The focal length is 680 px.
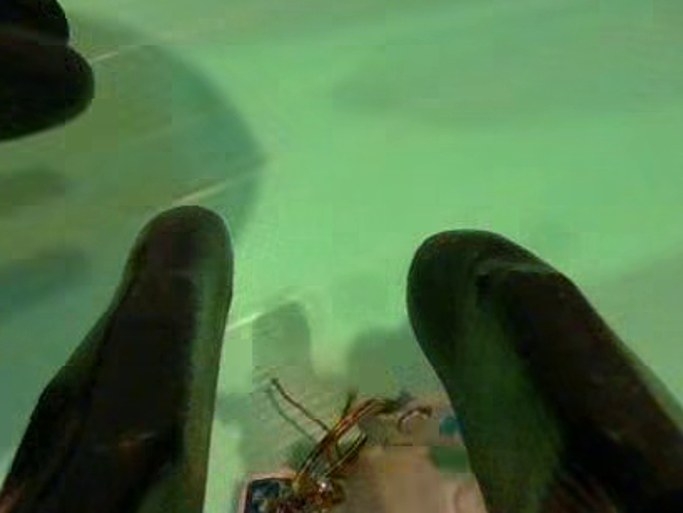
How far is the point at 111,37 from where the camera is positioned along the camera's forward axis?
228 millimetres

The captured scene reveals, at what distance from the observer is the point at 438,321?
9.8 centimetres

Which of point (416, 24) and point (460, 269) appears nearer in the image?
point (460, 269)

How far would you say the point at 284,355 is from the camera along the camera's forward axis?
0.179 metres

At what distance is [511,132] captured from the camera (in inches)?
8.86

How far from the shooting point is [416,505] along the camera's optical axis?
15.7 centimetres

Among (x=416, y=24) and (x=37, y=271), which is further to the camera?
(x=416, y=24)

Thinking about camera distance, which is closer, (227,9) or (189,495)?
(189,495)

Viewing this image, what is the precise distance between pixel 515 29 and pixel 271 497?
0.601ft

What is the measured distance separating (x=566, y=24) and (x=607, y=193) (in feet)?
0.247

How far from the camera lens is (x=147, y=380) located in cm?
6.1

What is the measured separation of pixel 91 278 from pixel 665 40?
21.7 cm

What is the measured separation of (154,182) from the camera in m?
0.201

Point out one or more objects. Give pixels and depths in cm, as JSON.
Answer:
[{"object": "keys", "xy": [329, 490], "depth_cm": 16.0}]

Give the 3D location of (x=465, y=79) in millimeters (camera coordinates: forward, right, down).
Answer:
(235, 42, -61)

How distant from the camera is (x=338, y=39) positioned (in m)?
0.238

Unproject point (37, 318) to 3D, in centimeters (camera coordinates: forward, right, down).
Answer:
(17.6, -8.1, 1.7)

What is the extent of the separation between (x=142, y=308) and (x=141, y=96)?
0.544 ft
